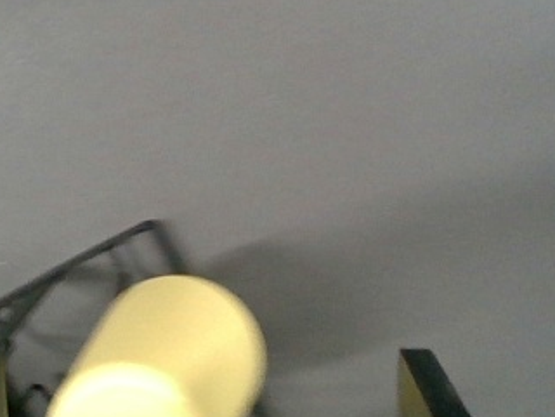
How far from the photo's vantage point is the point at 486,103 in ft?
1.208

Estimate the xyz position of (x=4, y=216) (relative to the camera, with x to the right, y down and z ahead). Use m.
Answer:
(-0.155, 0.005, 0.375)

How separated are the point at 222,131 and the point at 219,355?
0.442 feet

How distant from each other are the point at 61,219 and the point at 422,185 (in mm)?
203

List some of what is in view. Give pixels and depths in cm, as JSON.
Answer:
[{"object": "yellow cup", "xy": [150, 395], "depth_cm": 23.2}, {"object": "rack", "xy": [45, 310], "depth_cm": 38.9}]

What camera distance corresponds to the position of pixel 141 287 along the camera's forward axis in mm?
317

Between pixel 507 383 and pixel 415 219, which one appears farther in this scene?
pixel 507 383

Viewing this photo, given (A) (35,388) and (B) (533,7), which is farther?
(A) (35,388)

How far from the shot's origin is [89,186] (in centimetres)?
37.2

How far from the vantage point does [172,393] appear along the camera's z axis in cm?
23.5

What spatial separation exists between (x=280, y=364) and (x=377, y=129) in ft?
0.481

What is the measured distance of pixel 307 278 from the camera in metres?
0.390

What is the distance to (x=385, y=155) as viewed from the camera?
0.374 metres

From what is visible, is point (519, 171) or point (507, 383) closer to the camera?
point (519, 171)

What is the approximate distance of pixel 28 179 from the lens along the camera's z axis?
1.214 feet

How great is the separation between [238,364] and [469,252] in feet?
0.525

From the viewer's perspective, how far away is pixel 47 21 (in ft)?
1.145

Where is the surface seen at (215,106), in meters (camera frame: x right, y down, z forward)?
(-0.034, -0.056, 0.364)
